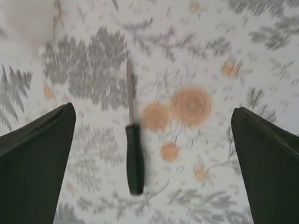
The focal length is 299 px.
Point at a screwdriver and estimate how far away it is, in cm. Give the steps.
Position in the image: (133, 147)
Edge pixels: (133, 72), (136, 195)
Apparent size = √((136 - 133)² + (195 - 72)²) = 123 px
Physical size ≈ 12.8 cm
Depth = focal length · physical size / apparent size = 299 · 12.8 / 123 = 31.1 cm
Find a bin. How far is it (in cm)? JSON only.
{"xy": [26, 7], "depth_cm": 29.5}
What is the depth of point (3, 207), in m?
0.083
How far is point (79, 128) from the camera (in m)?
0.350
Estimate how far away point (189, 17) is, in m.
0.285
